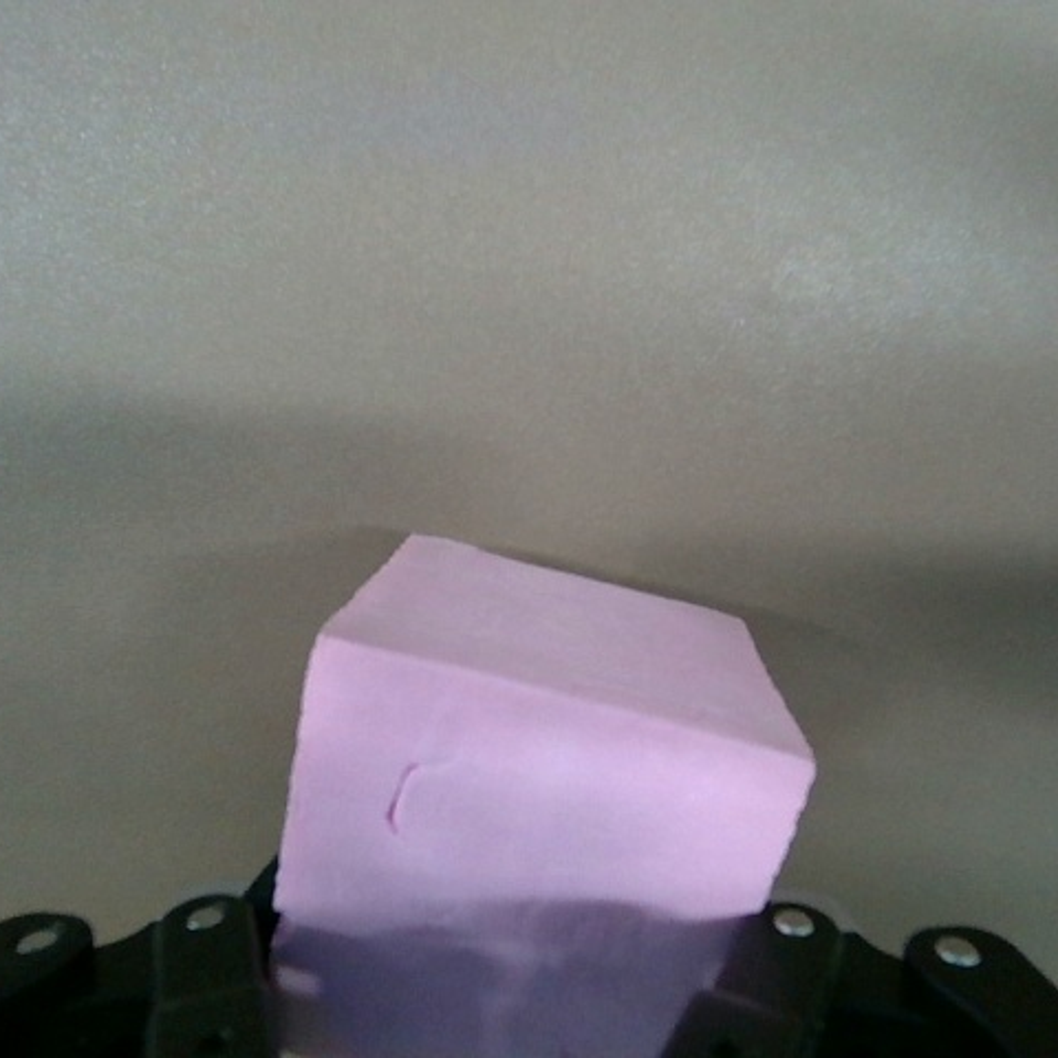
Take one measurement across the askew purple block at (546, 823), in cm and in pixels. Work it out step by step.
Actual span ≈ 6.3 cm
Edge pixels: (292, 785), (780, 858)
Span in the image = √((780 - 292)² + (858 - 785)²) = 493 px
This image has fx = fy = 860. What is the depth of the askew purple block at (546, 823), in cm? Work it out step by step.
Depth = focal length · actual span / span in the image = 860 · 6.3 / 493 = 11.0 cm
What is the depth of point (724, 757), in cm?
10.6
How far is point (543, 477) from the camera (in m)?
0.18
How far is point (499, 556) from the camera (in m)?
0.18
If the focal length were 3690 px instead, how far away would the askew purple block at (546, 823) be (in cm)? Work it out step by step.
Depth = focal length · actual span / span in the image = 3690 · 6.3 / 493 = 47.2 cm
